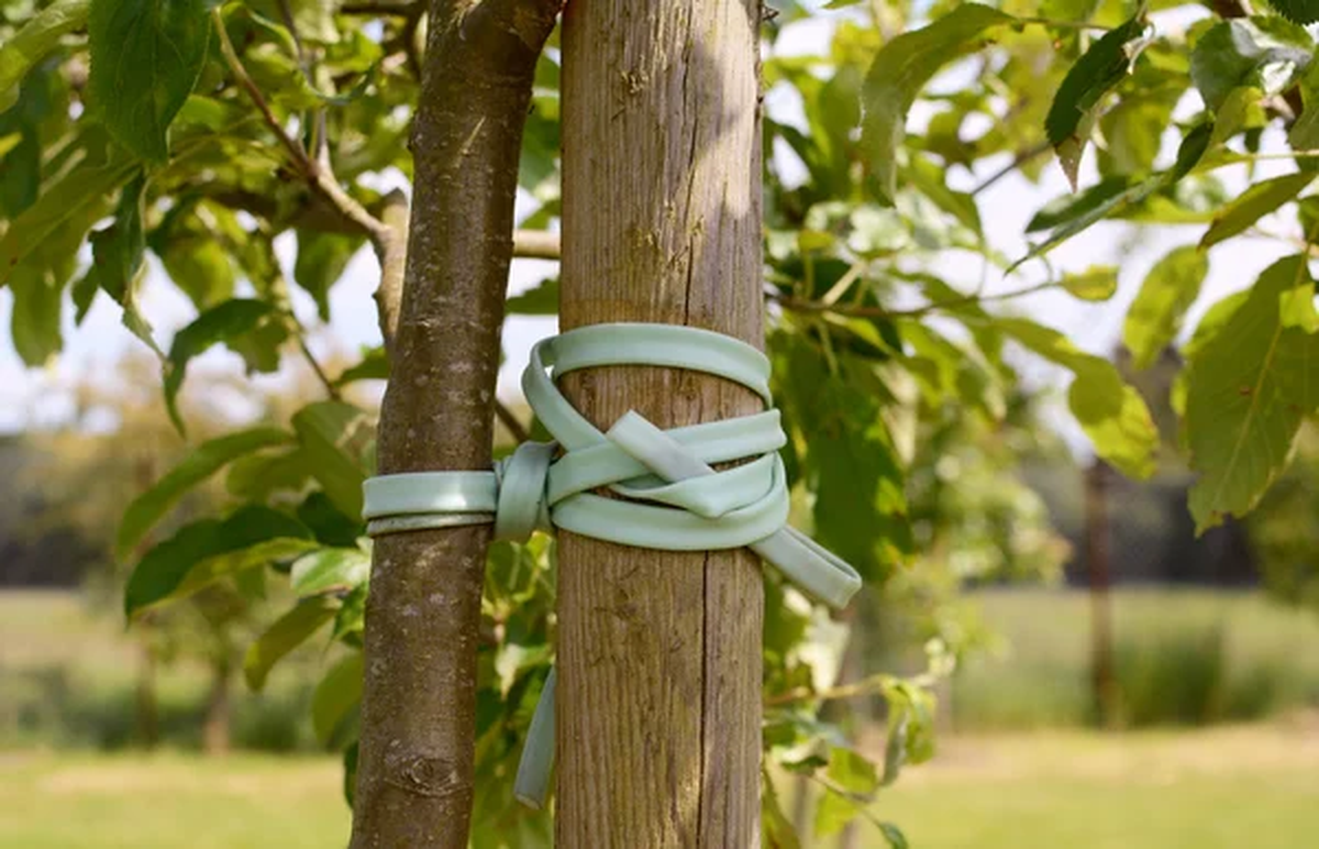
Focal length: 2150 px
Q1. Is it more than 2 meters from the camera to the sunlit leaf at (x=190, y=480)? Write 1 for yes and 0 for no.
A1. 0

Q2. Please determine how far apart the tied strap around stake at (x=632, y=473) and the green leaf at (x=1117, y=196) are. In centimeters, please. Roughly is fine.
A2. 20 centimeters.

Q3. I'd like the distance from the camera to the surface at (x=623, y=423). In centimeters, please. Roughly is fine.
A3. 69 centimeters.

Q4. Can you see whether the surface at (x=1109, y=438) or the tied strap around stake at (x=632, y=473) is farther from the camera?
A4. The surface at (x=1109, y=438).

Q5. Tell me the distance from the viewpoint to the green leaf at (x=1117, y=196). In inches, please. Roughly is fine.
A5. 30 inches.

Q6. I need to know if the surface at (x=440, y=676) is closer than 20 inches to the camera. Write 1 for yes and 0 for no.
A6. 0

